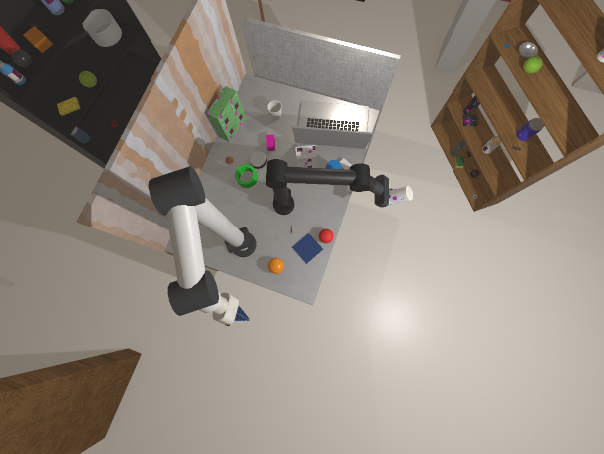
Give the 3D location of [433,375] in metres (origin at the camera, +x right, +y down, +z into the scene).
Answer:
(0.878, 1.000, 2.109)

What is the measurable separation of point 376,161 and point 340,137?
1.149 m

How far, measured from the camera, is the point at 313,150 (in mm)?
1422

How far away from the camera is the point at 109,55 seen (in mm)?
1787

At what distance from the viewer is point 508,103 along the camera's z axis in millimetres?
1923

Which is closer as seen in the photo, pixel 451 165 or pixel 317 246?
pixel 317 246

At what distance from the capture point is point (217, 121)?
1.436 m

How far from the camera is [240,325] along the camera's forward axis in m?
2.229

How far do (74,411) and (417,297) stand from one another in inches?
86.81

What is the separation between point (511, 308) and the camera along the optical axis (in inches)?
86.47

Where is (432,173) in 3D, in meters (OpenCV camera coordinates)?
(1.011, -0.420, 2.461)

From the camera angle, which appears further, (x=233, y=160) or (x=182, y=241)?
(x=233, y=160)

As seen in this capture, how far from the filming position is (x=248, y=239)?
1.319 metres

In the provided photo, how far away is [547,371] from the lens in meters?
2.093

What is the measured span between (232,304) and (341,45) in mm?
1256

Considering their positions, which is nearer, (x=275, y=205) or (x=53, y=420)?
(x=275, y=205)

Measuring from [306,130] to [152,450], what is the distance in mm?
2278

